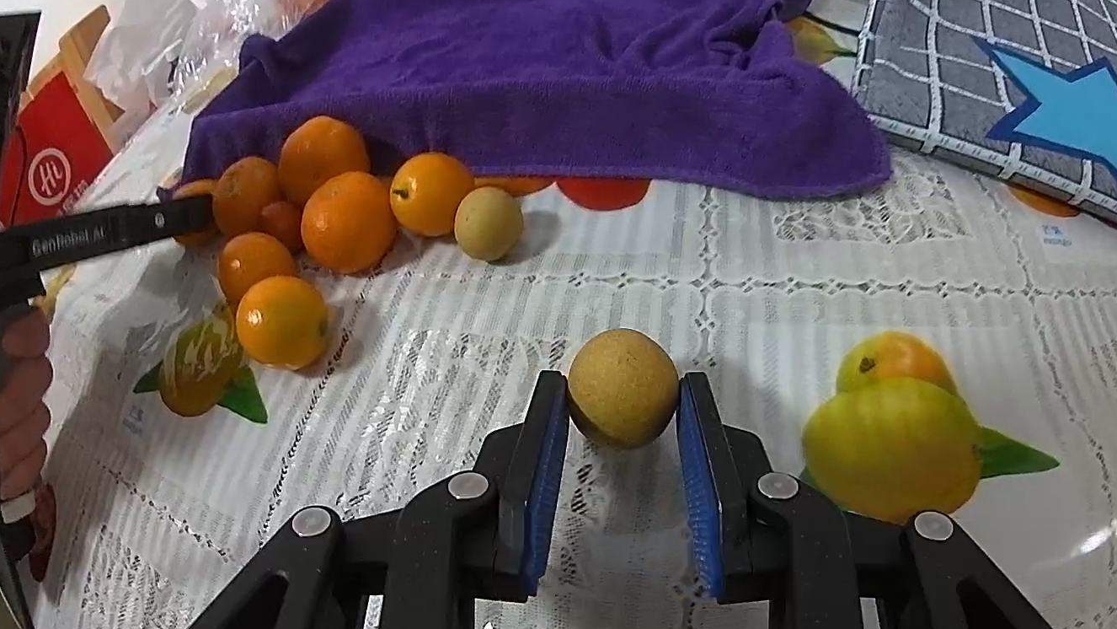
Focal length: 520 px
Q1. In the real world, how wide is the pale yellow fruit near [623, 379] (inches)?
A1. 0.9 inches

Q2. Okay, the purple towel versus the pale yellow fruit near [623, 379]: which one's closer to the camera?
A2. The pale yellow fruit

